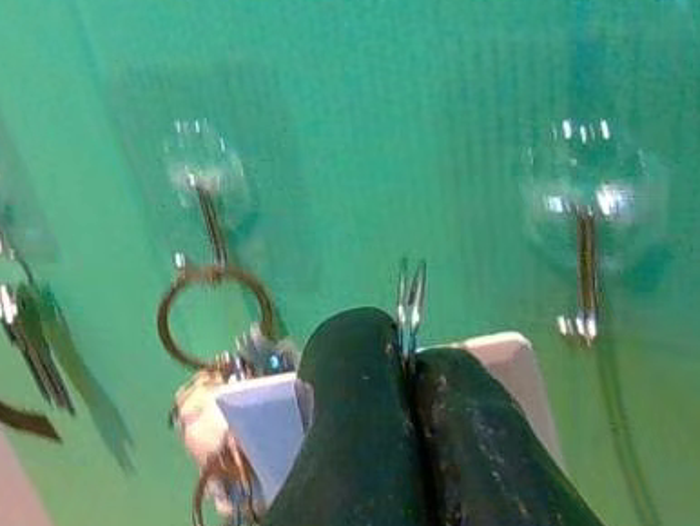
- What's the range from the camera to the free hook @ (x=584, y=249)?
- approximately 13.3 cm
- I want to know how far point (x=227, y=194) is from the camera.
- approximately 17.6 cm
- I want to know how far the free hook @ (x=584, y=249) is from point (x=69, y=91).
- approximately 13.2 cm
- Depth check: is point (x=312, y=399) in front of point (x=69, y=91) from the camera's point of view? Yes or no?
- yes
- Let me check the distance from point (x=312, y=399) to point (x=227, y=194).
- approximately 10.1 cm
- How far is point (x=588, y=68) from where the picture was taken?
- approximately 11.7 cm
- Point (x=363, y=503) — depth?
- approximately 6.2 cm
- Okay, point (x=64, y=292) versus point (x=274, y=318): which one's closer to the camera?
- point (x=274, y=318)
